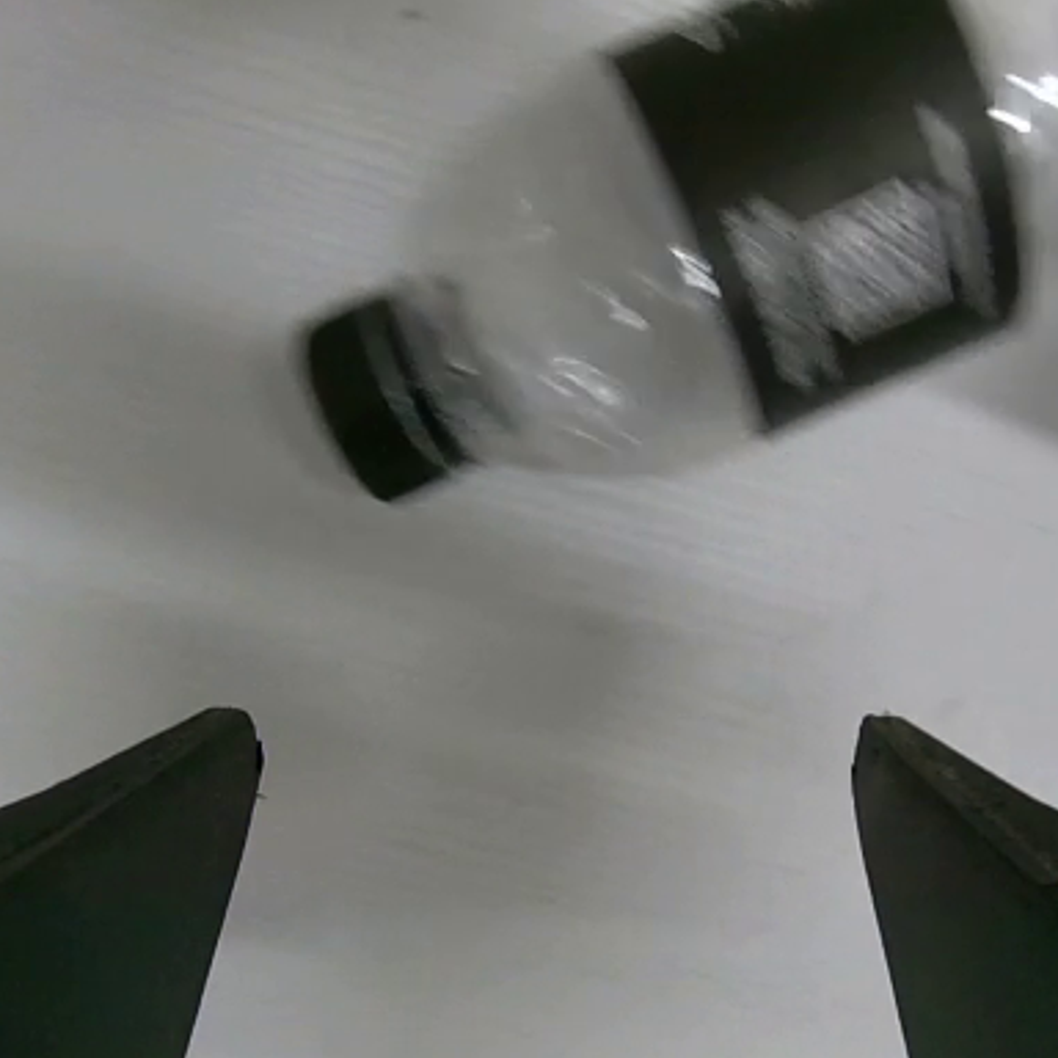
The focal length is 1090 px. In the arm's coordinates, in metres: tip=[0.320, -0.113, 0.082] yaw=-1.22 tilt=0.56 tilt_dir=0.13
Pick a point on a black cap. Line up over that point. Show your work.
Black cap: pixel (378, 411)
Spot straight below the gripper: (515, 579)
Offset right in the picture ≈ -0.023 m
Offset up in the picture ≈ 0.040 m
Picture right, in the arm's axes = (cos(yaw), sin(yaw)) = (cos(-1.22), sin(-1.22)) = (0.344, -0.939)
Picture up, in the arm's axes = (-sin(yaw), cos(yaw)) = (0.939, 0.344)
Move = offset right × picture right + offset up × picture up = -0.023 × (0.344, -0.939) + 0.040 × (0.939, 0.344) = (0.030, 0.035) m
New position = tip + move = (0.320, -0.113) + (0.030, 0.035) = (0.350, -0.078) m
Length of the move = √(0.030² + 0.035²) = 0.046 m
Lined up already (within 0.02 m)? 0.046 ≥ 0.02, so no
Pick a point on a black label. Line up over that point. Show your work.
Black label: pixel (808, 84)
Spot straight below the gripper: (515, 579)
Offset right in the picture ≈ 0.035 m
Offset up in the picture ≈ 0.084 m
Picture right, in the arm's axes = (cos(yaw), sin(yaw)) = (cos(-1.22), sin(-1.22)) = (0.344, -0.939)
Picture up, in the arm's axes = (-sin(yaw), cos(yaw)) = (0.939, 0.344)
Move = offset right × picture right + offset up × picture up = 0.035 × (0.344, -0.939) + 0.084 × (0.939, 0.344) = (0.091, -0.004) m
New position = tip + move = (0.320, -0.113) + (0.091, -0.004) = (0.411, -0.117) m
Length of the move = √(0.091² + (-0.004)²) = 0.091 m
Lined up already (within 0.02 m)? 0.091 ≥ 0.02, so no
